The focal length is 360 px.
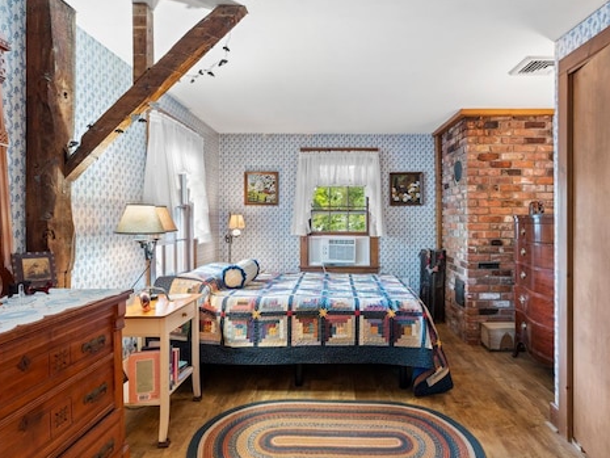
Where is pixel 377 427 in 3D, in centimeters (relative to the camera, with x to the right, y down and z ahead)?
(45, 120, 216)

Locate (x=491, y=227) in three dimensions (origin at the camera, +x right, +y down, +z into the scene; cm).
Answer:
(196, -1, 356)

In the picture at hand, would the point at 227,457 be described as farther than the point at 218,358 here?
No

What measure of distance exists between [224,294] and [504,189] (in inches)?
115

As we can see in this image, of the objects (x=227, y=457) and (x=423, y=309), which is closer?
(x=227, y=457)

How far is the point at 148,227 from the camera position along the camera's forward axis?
7.53ft

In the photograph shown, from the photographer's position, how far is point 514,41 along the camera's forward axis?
211 cm

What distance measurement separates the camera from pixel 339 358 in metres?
2.66

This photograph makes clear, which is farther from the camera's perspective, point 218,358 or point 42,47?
point 218,358

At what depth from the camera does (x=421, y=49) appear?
2.25m

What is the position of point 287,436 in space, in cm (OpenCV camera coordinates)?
(-9, 120, 211)

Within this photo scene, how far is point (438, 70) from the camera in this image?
2592mm

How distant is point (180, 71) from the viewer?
2.03 meters

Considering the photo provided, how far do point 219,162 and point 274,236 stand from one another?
1264 mm

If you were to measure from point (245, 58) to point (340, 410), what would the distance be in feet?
8.04

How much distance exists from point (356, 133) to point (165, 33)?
297 centimetres

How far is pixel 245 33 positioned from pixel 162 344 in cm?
186

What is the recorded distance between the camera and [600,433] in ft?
5.47

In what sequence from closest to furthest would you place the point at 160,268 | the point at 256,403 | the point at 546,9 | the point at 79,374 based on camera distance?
the point at 79,374, the point at 546,9, the point at 256,403, the point at 160,268

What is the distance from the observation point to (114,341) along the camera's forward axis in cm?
163

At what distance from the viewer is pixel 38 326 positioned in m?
1.21

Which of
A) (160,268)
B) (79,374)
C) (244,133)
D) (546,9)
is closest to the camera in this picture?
(79,374)

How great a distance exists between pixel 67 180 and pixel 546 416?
10.2 ft
